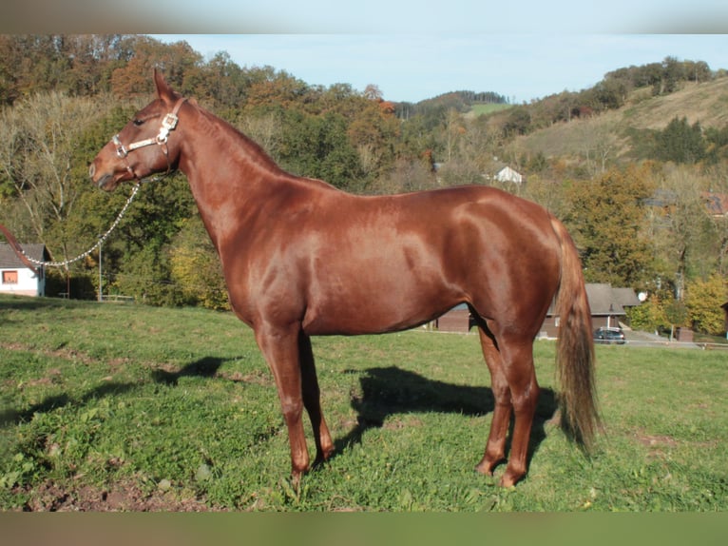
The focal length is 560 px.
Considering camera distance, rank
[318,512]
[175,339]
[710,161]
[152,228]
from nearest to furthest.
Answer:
[318,512] < [175,339] < [152,228] < [710,161]

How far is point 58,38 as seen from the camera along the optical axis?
33.4 m

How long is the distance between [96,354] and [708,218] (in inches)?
1646

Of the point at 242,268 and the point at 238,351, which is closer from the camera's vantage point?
the point at 242,268

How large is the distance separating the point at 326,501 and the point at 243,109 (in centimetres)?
3616

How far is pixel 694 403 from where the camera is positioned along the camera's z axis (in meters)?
11.3

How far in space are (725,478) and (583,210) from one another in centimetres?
3572

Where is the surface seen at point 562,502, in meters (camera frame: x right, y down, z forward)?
(1.52, 1.77, 4.32)

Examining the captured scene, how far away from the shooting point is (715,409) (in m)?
10.7

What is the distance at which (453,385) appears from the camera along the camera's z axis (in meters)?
9.71

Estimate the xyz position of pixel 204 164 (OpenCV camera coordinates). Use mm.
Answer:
(-1360, -930, 4801)

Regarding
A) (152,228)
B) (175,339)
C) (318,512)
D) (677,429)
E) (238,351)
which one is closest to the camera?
(318,512)

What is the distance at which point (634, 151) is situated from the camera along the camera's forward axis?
238 feet

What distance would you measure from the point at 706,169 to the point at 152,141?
5614cm

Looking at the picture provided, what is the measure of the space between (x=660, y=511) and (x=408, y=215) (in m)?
2.87

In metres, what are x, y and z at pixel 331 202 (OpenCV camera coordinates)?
(-0.27, -0.58, 4.59)

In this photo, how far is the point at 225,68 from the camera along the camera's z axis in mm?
35656

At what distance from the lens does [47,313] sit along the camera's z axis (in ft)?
50.2

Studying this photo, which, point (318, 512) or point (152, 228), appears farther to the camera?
point (152, 228)

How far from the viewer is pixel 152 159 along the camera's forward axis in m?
4.78

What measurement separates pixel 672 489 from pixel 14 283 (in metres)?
39.8

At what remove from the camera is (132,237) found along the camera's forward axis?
1428 inches

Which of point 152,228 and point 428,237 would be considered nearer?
point 428,237
